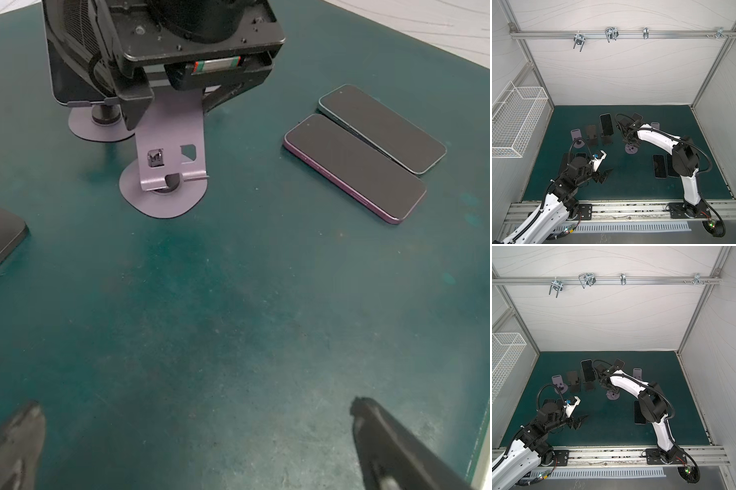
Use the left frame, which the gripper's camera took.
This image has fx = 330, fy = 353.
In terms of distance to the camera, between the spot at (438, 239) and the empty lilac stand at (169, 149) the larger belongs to the spot at (438, 239).
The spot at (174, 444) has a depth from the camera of 21.4 centimeters.
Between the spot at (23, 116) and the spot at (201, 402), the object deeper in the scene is the spot at (23, 116).
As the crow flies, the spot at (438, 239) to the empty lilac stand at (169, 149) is 26.8 centimeters.
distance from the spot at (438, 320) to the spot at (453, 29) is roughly 52.7 centimeters
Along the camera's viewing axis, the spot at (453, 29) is 60.0 centimeters out.
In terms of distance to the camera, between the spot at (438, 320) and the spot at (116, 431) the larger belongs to the spot at (438, 320).
